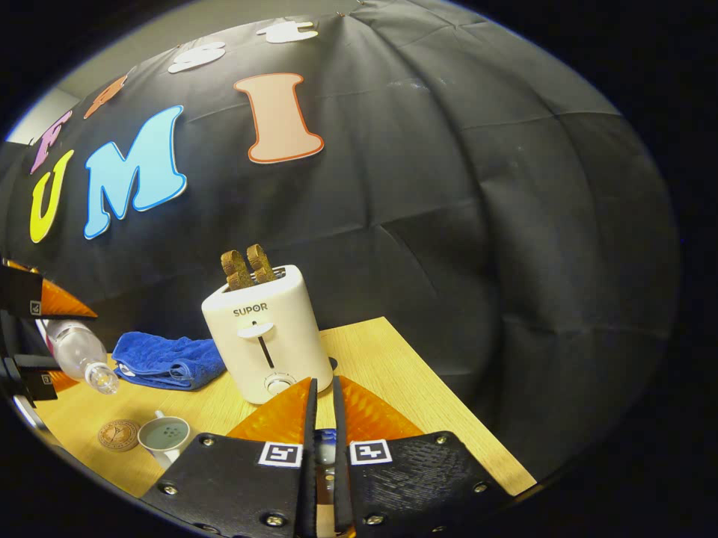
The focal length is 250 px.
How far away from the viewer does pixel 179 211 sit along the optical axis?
0.366m

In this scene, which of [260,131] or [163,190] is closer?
[163,190]

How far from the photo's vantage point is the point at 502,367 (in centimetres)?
36.3

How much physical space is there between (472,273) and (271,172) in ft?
1.457

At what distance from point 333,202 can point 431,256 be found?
229 millimetres

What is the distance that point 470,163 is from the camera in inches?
13.50

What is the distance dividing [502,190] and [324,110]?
0.428m

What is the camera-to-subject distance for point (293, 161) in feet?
1.428

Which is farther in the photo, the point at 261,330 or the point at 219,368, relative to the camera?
the point at 219,368

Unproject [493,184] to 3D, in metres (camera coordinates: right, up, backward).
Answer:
(0.222, 0.152, -0.318)

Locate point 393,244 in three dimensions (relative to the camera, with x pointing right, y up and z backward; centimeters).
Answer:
(7.0, 5.6, -48.0)

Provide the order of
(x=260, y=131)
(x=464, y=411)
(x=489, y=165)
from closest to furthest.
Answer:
(x=464, y=411) → (x=489, y=165) → (x=260, y=131)

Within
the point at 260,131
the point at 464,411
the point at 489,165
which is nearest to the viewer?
the point at 464,411

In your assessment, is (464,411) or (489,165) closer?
(464,411)

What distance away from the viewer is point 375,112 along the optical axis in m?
0.439

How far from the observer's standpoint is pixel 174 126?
327 millimetres

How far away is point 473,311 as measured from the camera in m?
0.416

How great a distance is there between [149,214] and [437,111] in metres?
0.634

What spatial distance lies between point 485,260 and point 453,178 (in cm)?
16.9

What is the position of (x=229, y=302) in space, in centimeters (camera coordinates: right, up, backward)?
(-12.7, -3.9, -21.1)

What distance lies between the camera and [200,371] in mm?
270

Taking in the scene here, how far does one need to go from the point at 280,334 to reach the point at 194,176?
40.9 centimetres

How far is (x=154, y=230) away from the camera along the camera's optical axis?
35.1 centimetres
